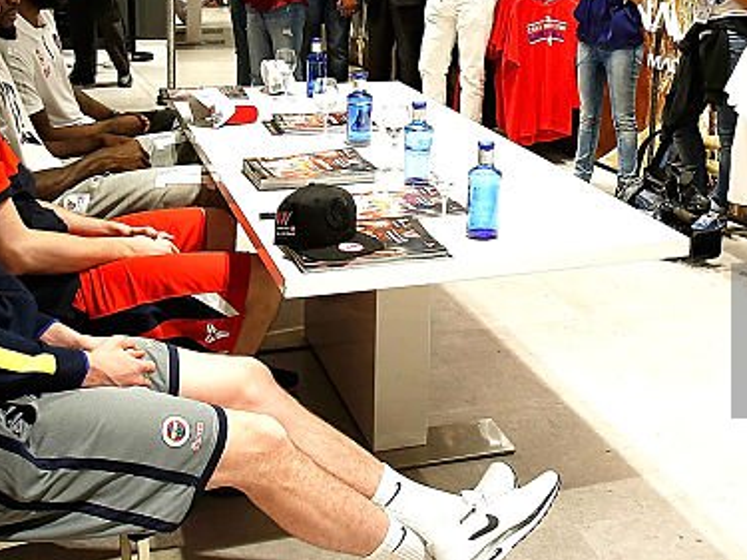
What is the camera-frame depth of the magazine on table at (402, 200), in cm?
309.8
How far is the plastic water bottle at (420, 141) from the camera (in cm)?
340.2
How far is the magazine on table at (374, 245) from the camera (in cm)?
276.0
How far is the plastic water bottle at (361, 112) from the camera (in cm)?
389.6
